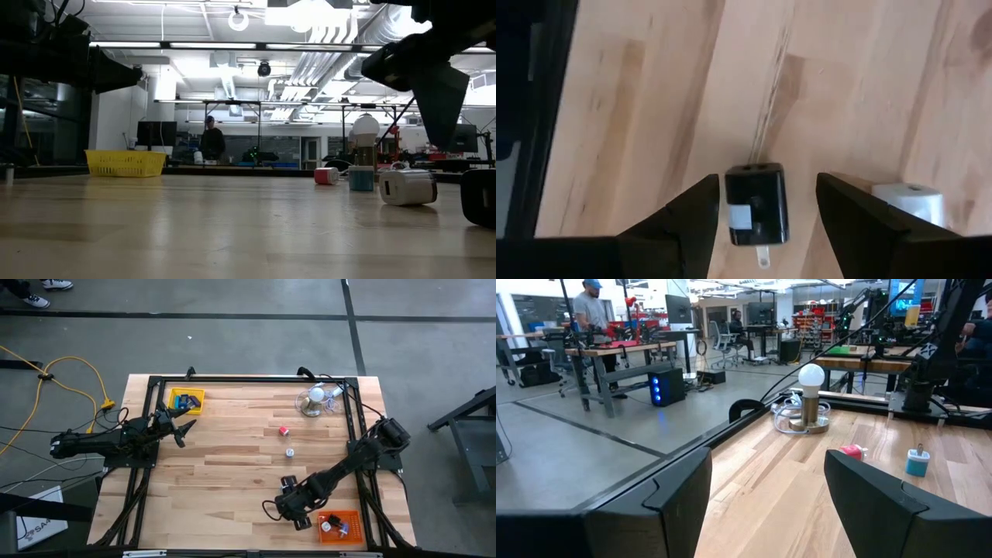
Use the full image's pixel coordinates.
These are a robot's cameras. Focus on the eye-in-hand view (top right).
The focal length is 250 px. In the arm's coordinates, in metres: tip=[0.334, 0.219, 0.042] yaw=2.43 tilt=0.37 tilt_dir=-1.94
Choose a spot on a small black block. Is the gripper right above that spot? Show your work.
Small black block: pixel (757, 205)
Where the gripper would land: (775, 176)
Gap right in the image ≈ -0.010 m
Gap up in the image ≈ -0.016 m
Image right, in the arm's axes = (cos(yaw), sin(yaw)) = (cos(2.43), sin(2.43)) = (-0.757, 0.653)
Image up, in the arm's axes = (-sin(yaw), cos(yaw)) = (-0.653, -0.757)
Move = gap right × image right + gap up × image up = -0.010 × (-0.757, 0.653) + (-0.016) × (-0.653, -0.757) = (0.018, 0.006) m
Goal = tip + move = (0.334, 0.219) + (0.018, 0.006) = (0.352, 0.225) m
Distance to move = √(0.018² + 0.006²) = 0.019 m
Lined up (within 0.02 m)? 0.019 < 0.02, so yes
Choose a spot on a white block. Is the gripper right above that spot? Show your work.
White block: pixel (910, 202)
Where the gripper would land: (775, 176)
Gap right in the image ≈ 0.067 m
Gap up in the image ≈ -0.012 m
Image right, in the arm's axes = (cos(yaw), sin(yaw)) = (cos(2.43), sin(2.43)) = (-0.757, 0.653)
Image up, in the arm's axes = (-sin(yaw), cos(yaw)) = (-0.653, -0.757)
Move = gap right × image right + gap up × image up = 0.067 × (-0.757, 0.653) + (-0.012) × (-0.653, -0.757) = (-0.043, 0.053) m
Goal = tip + move = (0.334, 0.219) + (-0.043, 0.053) = (0.291, 0.272) m
Distance to move = √((-0.043)² + 0.053²) = 0.068 m
Lined up (within 0.02 m)? 0.068 ≥ 0.02, so no
